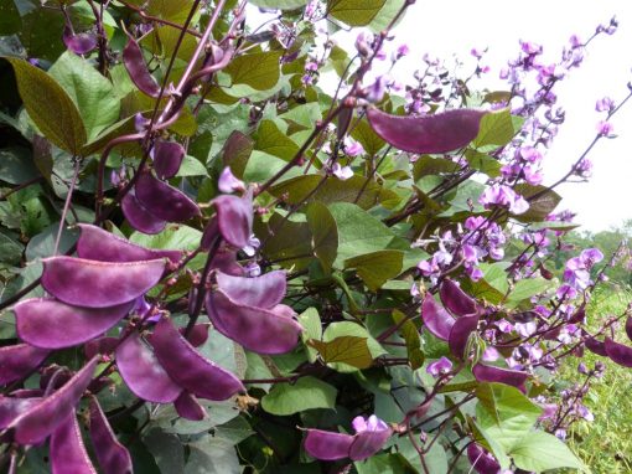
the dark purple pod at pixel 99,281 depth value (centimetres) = 60.0
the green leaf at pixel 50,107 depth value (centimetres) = 80.0
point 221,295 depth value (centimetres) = 62.1
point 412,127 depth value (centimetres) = 60.9
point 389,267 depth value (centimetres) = 103.8
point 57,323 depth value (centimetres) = 59.7
